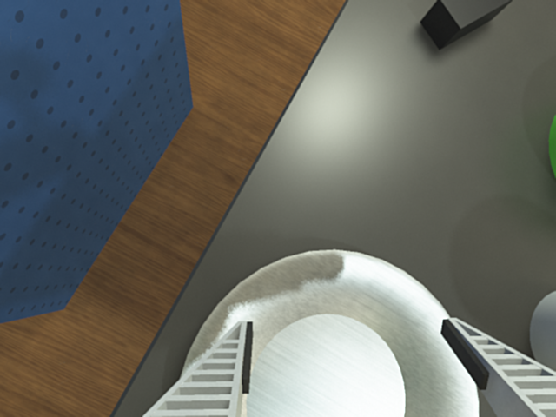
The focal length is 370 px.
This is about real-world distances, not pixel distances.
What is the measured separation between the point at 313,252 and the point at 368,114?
9.5cm

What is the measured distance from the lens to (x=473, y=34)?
24.8 cm

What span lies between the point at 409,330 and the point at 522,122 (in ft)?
0.513

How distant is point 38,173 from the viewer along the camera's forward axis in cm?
57.9

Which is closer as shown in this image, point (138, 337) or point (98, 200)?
point (98, 200)

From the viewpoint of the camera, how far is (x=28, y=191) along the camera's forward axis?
0.578m

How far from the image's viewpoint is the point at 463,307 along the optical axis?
0.213 meters

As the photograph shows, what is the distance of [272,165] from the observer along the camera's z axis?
209mm

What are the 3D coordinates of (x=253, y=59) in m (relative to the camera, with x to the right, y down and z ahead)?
(-0.082, -0.492, 1.237)

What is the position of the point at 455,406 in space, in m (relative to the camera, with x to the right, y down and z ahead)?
(0.089, 0.099, 0.188)

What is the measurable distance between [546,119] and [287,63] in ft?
3.626

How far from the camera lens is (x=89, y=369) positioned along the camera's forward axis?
999 mm

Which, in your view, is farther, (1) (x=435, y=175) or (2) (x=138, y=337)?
(2) (x=138, y=337)

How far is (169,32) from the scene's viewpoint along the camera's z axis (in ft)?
2.470

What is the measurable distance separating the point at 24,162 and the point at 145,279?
1.947ft

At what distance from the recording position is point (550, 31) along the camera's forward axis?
0.259m

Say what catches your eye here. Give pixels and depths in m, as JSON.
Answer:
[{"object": "plate", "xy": [341, 341], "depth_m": 0.194}, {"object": "block", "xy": [459, 18], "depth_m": 0.221}]

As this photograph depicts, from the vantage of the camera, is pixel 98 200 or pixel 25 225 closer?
pixel 25 225
